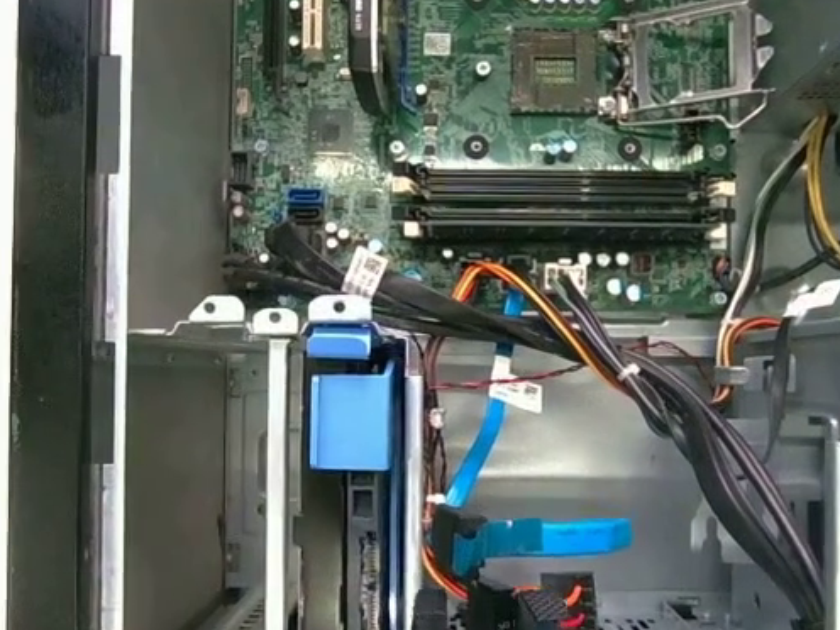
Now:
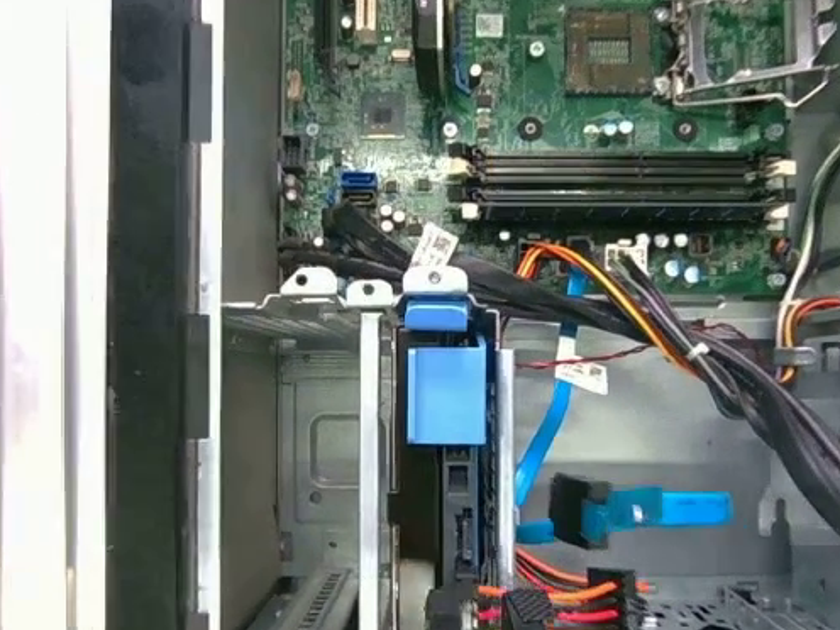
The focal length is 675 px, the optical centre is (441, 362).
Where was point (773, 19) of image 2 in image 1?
[717, 41]
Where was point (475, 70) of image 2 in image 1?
[420, 89]
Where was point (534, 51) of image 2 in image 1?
[480, 70]
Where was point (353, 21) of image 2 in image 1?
[300, 39]
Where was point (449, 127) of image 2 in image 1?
[396, 145]
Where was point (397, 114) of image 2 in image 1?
[344, 131]
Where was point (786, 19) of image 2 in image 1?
[730, 41]
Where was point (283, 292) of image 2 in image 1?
[192, 319]
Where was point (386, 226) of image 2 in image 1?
[331, 242]
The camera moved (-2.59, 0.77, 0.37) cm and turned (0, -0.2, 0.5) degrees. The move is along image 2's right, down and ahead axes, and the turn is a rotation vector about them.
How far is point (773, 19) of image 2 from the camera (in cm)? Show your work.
In image 1: (717, 41)
Lens distortion: small
Without the rotation = (717, 41) rotated by (0, 0.2, -0.5) degrees = (717, 38)
Parallax in x = 717 - 773 = -56 px
Pixels from centre = 717 - 441 = 276 px
Depth = (focal length * move right - pixels from centre * move ahead) / parallax = (675 * (-2.59) - 276 * 0.37) / (-56) = (-1748.25 - 102.12) / (-56) = -1850.37 / (-56) = 33.0 cm
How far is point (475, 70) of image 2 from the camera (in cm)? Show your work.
In image 1: (420, 89)
Lens distortion: small
Without the rotation = (420, 89) rotated by (0, 0.2, -0.5) degrees = (420, 89)
Parallax in x = 420 - 475 = -55 px
Pixels from centre = 420 - 441 = -21 px
Depth = (focal length * move right - pixels from centre * move ahead) / parallax = (675 * (-2.59) - (-21) * 0.37) / (-55) = (-1748.25 - (-7.77)) / (-55) = -1740.48 / (-55) = 31.6 cm
